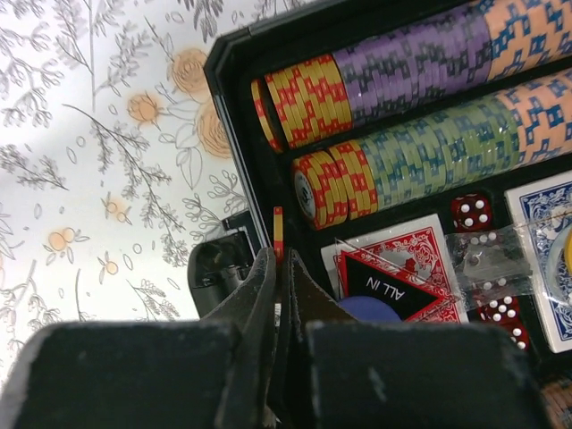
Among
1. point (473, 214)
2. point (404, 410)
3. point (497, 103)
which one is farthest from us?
point (473, 214)

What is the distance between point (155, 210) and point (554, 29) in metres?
0.229

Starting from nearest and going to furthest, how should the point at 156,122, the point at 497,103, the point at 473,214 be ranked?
the point at 497,103 → the point at 473,214 → the point at 156,122

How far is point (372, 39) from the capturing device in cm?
16.7

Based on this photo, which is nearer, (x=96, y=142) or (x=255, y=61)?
(x=255, y=61)

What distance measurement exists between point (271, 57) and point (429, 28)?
7.5 cm

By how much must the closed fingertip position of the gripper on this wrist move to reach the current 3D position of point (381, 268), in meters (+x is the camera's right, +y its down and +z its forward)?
(0.052, 0.010, 0.033)

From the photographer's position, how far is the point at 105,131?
0.226 m

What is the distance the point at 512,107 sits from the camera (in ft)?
0.519

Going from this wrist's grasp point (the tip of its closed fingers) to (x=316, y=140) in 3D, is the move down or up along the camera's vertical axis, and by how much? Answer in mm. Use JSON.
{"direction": "up", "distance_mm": 57}

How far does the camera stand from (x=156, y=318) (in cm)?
23.2

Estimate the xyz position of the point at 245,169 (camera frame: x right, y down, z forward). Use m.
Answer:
(-0.019, -0.022, 0.167)

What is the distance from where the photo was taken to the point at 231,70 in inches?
6.69

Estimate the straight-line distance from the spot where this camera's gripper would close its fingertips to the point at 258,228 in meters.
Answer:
0.024

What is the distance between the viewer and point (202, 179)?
0.222 meters

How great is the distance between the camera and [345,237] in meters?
0.190

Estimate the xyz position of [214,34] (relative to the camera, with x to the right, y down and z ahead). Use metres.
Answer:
(-0.043, -0.112, 0.214)

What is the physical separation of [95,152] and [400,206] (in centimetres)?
19.4

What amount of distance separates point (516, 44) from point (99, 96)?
0.234 m

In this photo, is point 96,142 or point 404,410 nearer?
point 404,410

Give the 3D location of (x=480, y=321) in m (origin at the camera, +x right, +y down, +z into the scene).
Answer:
(0.107, 0.058, 0.190)

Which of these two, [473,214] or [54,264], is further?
[54,264]

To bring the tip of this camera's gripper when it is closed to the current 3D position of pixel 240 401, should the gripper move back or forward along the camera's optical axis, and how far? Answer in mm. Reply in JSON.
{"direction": "back", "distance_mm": 103}

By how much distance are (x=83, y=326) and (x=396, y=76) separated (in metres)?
0.165

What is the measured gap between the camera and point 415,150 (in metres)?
0.163

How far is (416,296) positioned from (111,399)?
0.175 meters

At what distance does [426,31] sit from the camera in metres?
0.160
